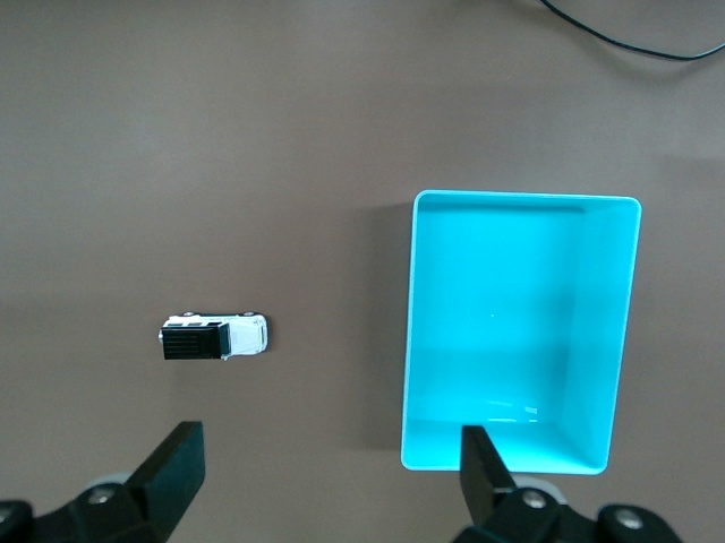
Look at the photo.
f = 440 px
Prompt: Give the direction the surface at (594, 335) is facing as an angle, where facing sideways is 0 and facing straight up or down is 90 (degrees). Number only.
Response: 8

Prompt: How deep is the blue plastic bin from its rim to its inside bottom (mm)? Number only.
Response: 92

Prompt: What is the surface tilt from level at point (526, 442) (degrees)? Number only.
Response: 89

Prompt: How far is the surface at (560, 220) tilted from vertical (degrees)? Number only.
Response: 89

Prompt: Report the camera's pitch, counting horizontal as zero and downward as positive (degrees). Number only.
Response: 81

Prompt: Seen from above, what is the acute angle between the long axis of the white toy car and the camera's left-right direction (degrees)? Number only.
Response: 0

